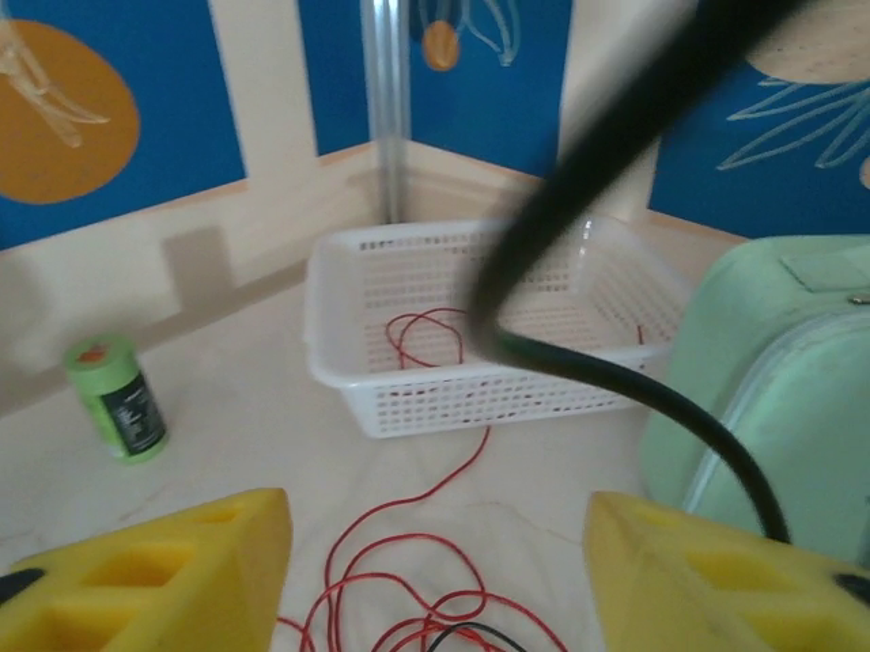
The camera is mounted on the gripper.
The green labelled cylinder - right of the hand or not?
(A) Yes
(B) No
B
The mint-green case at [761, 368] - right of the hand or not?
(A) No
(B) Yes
B
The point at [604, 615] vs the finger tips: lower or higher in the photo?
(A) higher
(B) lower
B
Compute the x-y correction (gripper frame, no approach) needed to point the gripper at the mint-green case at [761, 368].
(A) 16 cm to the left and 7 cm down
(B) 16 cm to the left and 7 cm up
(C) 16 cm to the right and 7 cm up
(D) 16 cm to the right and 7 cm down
D
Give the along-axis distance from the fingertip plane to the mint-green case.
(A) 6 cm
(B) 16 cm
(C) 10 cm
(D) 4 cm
B
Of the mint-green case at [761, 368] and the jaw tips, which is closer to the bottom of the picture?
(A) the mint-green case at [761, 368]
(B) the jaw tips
B
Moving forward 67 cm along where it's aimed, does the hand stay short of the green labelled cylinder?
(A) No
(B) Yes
A
